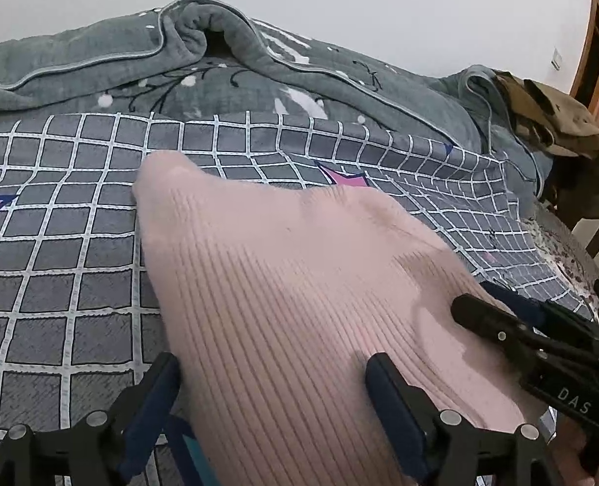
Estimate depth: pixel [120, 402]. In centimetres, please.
Somewhere near 6.8 centimetres.
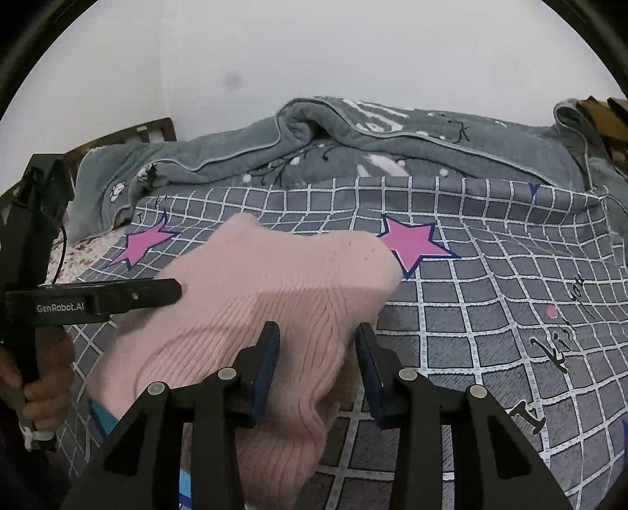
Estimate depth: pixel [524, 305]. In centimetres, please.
Somewhere near 17.2 centimetres.
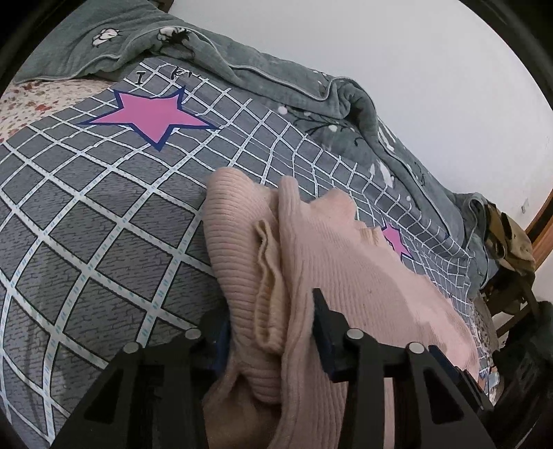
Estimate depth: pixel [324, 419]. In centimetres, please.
Somewhere near 7.0 centimetres.
